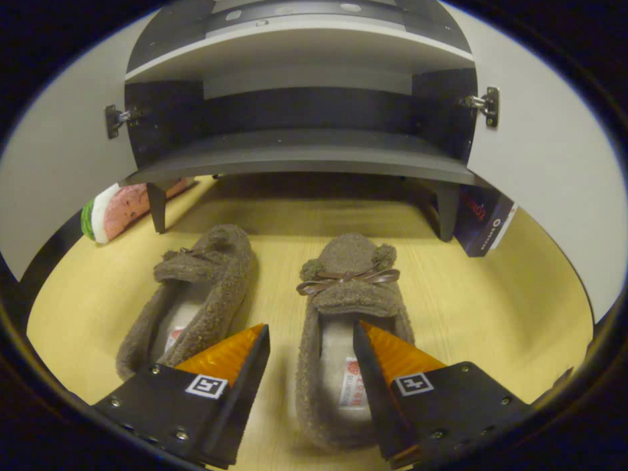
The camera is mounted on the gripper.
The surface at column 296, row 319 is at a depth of 183 millimetres.
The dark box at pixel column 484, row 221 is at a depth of 212 millimetres.
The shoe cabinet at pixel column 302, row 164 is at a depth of 201 millimetres.
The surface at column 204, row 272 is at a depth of 138 millimetres.
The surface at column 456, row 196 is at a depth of 234 millimetres.
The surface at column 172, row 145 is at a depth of 284 millimetres.
